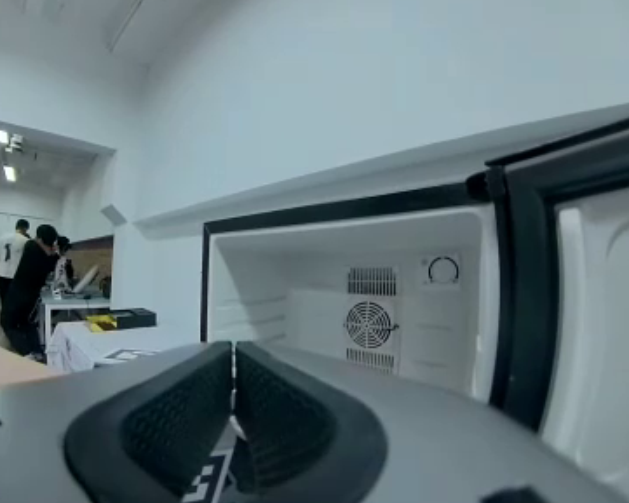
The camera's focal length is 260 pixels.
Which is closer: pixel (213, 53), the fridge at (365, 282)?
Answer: the fridge at (365, 282)
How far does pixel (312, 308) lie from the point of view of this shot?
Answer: 21.4 inches
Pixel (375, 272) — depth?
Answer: 18.9 inches
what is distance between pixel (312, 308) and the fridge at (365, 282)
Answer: 4.8 inches
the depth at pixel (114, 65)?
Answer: 65.5 inches
